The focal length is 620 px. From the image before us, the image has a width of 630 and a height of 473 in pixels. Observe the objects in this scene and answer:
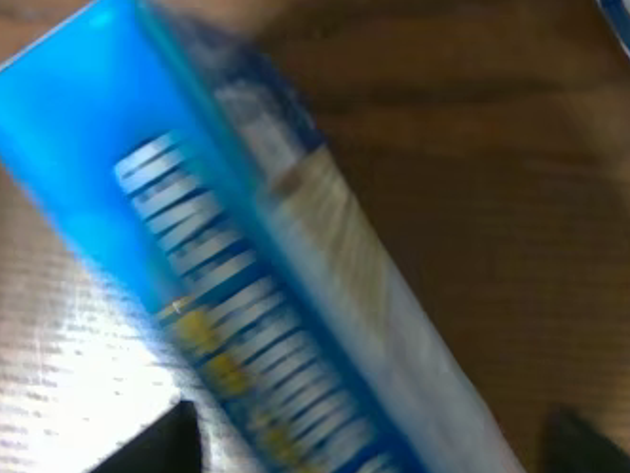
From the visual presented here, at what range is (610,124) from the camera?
0.553 ft

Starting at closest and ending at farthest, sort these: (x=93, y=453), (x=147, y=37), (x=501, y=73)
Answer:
(x=147, y=37), (x=501, y=73), (x=93, y=453)

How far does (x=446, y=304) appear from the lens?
182 mm

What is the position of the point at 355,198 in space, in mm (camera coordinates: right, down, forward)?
(12, -11, 178)

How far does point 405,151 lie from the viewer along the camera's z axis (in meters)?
0.174

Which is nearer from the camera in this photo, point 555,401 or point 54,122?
point 54,122

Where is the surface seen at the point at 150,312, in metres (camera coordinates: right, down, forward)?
(-0.018, 0.009, 0.072)

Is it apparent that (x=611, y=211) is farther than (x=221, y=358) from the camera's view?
Yes

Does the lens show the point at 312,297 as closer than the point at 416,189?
Yes

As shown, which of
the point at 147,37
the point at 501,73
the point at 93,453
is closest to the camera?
the point at 147,37

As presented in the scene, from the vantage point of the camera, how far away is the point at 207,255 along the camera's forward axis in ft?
0.234

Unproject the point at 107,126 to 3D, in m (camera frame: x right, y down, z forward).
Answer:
(-0.023, -0.012, 0.070)

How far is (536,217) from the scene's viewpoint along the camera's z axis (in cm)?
17.5

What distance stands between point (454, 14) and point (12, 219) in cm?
14.0

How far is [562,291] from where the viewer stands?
17.9cm

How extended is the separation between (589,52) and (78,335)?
0.170m

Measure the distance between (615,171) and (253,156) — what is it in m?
0.135

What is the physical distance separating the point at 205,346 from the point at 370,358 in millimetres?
20

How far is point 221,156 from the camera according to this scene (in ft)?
0.232

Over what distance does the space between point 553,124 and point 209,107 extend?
0.128 meters

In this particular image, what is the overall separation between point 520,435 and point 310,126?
115 millimetres

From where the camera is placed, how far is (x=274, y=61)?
17.3 centimetres

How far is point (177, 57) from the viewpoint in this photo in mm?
70
